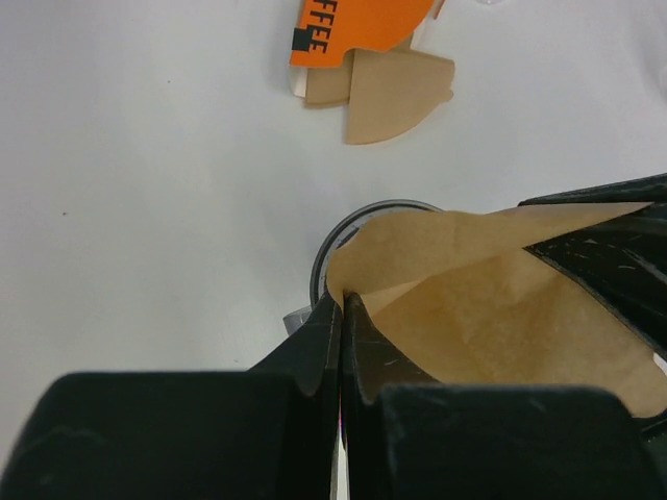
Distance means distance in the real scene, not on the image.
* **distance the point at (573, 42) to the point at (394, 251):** 493 mm.
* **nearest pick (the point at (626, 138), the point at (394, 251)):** The point at (394, 251).
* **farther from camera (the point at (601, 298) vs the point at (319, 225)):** The point at (319, 225).
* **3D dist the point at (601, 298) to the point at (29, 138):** 526 mm.
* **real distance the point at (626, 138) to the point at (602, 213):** 463 mm.
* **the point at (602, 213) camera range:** 113 mm.
